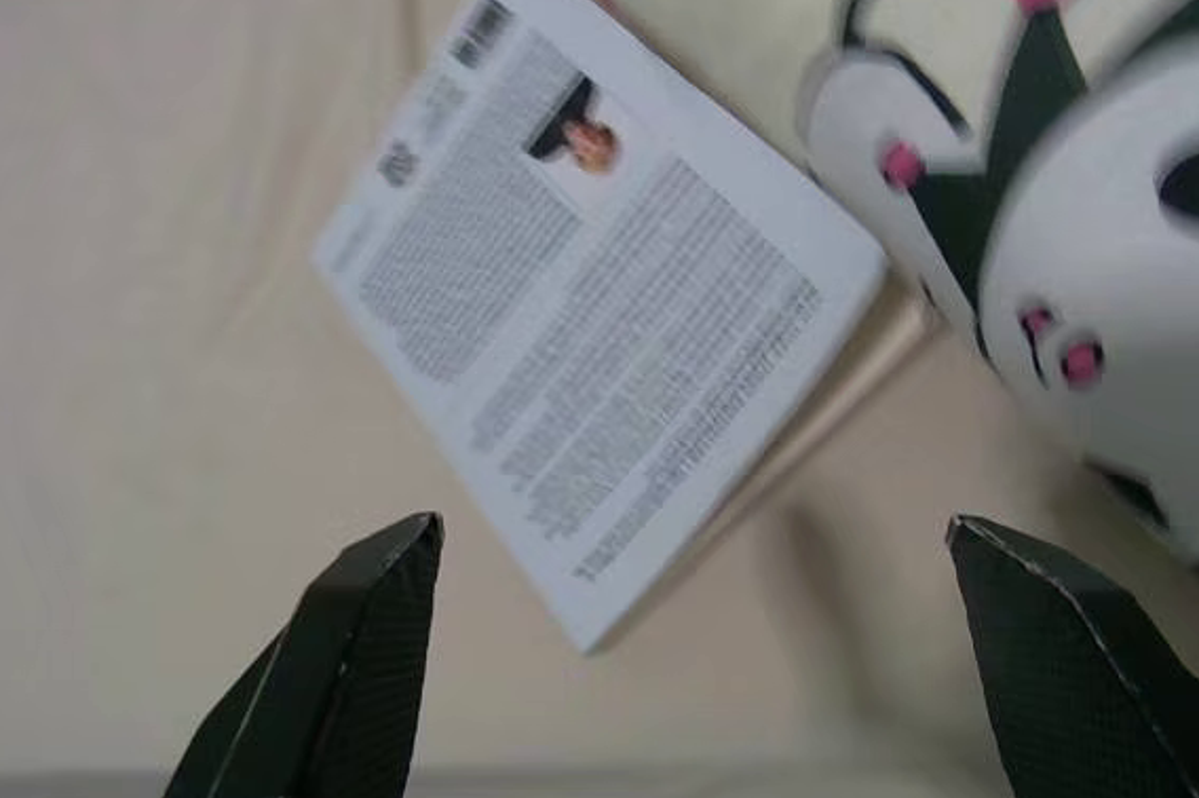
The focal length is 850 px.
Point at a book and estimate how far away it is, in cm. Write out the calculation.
Pixel: (598, 305)
Endpoints: (435, 435), (716, 103)
Apparent size = sqrt((716 - 435)^2 + (435 - 103)^2) = 435 px
Physical size ≈ 12.5 cm
Depth = focal length * physical size / apparent size = 850 * 12.5 / 435 = 24.4 cm
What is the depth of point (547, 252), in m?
0.245
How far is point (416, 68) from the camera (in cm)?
32.0
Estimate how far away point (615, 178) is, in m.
0.236
